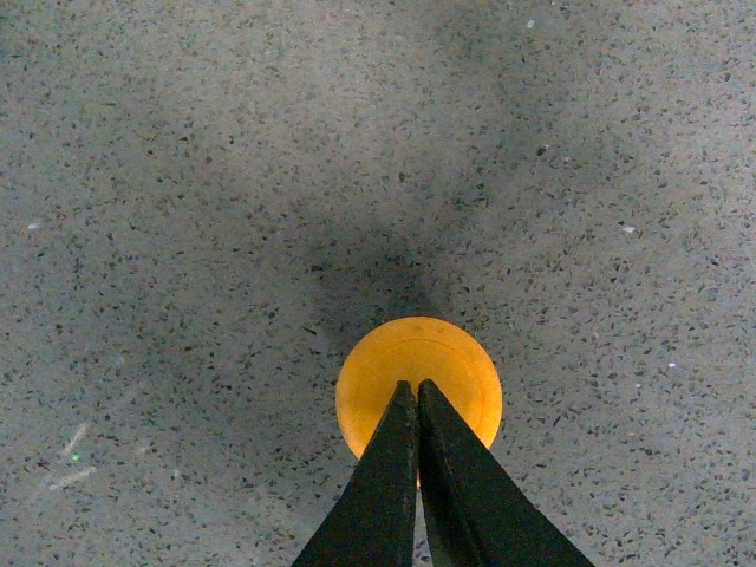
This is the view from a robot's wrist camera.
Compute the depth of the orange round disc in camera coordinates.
104 mm
